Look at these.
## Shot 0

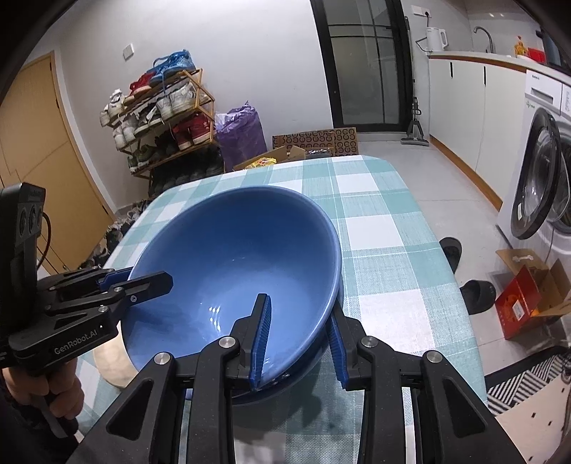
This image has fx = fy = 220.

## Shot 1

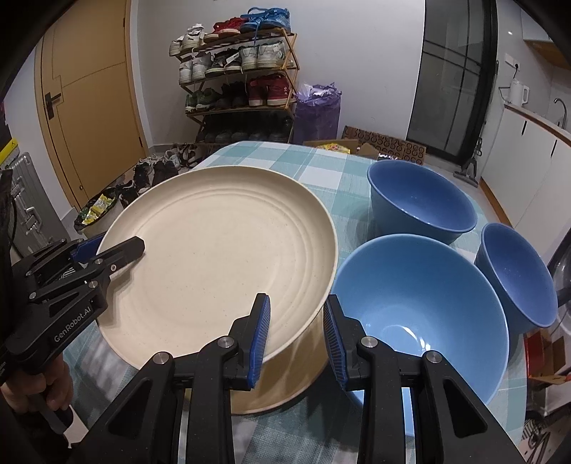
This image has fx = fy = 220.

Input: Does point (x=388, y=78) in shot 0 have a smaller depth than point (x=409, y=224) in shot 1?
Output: No.
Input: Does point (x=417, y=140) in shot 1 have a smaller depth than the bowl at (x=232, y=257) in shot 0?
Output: No.
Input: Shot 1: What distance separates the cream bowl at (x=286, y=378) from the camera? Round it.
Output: 15cm.
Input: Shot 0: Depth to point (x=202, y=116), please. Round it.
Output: 93cm.
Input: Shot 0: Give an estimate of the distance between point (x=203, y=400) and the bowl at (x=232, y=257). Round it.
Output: 17cm.
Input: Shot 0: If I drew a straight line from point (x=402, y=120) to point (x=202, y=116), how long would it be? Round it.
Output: 166cm.
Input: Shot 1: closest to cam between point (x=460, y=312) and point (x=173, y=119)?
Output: Point (x=460, y=312).
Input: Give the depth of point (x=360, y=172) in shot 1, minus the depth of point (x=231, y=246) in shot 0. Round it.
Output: 24cm.
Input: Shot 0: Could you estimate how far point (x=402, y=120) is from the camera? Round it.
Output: 156cm.
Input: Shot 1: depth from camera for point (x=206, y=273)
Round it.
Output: 15cm.
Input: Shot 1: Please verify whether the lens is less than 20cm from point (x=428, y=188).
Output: No.
